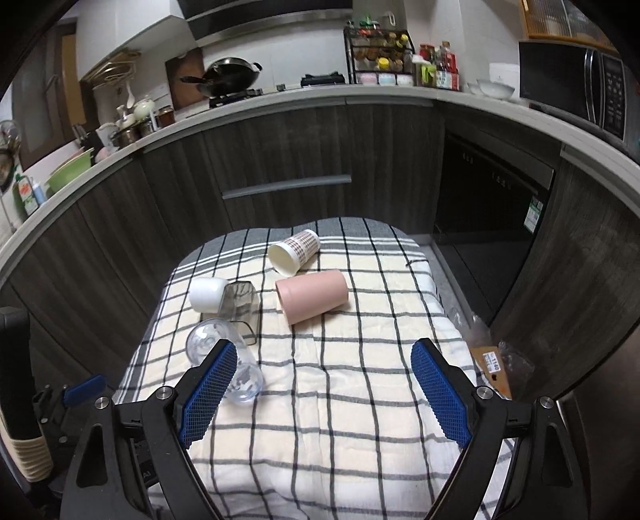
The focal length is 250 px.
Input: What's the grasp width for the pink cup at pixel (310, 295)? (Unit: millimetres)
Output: Somewhere near 66mm.
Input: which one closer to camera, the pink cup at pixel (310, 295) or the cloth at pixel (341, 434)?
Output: Going with the cloth.
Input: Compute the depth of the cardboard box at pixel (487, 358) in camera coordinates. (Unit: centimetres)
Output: It's roughly 51.9cm from the lens.
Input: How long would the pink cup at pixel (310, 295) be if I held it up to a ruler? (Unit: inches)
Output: Somewhere around 4.2in.
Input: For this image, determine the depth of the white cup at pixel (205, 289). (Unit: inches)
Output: The white cup at pixel (205, 289) sits about 15.6in away.
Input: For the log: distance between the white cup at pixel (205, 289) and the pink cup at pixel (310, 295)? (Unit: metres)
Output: 0.188m or so.
